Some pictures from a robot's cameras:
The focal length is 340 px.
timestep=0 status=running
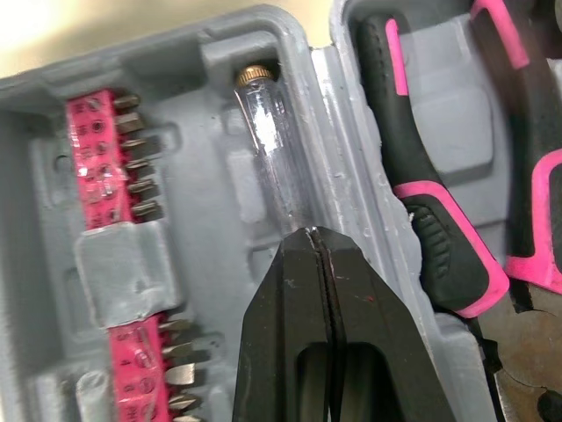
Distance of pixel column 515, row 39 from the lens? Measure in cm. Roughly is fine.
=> I'd estimate 11 centimeters.
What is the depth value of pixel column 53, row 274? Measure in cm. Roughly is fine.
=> That's 12 centimeters.
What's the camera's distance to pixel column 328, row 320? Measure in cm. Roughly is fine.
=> It's 6 centimeters away.
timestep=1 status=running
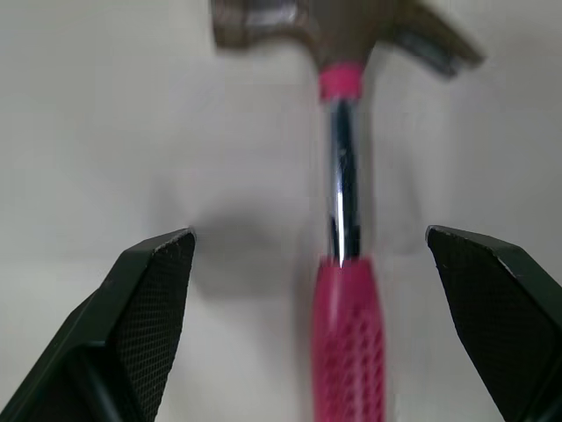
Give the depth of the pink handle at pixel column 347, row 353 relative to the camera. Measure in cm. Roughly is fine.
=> About 9 centimeters.
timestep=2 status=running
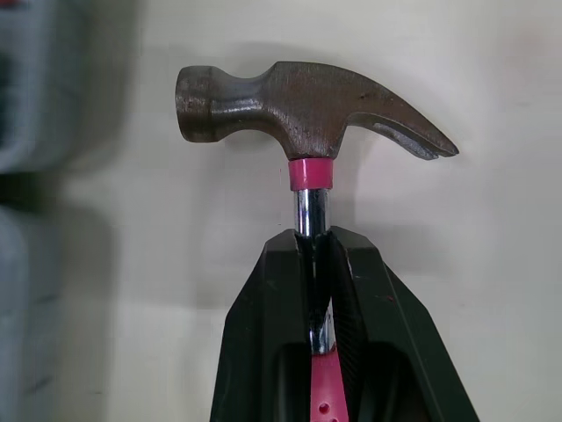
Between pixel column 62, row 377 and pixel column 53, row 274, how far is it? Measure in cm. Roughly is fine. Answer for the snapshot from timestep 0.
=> Estimated: 4 centimeters.
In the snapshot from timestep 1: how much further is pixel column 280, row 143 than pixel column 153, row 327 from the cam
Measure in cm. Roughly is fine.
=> The gap is 3 centimeters.
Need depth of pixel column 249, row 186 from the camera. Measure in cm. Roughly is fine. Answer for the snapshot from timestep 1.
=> Roughly 10 centimeters from the viewpoint.
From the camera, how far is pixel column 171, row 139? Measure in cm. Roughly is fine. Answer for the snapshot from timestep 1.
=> Estimated at 10 centimeters.
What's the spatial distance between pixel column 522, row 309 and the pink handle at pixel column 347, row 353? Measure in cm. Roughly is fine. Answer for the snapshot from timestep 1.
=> It's about 4 centimeters.
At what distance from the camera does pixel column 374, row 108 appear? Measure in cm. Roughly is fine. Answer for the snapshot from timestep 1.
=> Roughly 10 centimeters from the viewpoint.
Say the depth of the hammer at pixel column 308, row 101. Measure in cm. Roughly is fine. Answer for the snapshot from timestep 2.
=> 9 centimeters or so.
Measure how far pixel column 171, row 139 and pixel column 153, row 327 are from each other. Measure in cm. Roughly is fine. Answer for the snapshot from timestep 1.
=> Roughly 5 centimeters.
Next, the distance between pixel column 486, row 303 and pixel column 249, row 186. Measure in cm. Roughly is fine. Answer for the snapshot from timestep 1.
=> Estimated: 7 centimeters.
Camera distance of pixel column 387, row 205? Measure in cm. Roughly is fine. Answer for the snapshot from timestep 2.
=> Around 11 centimeters.
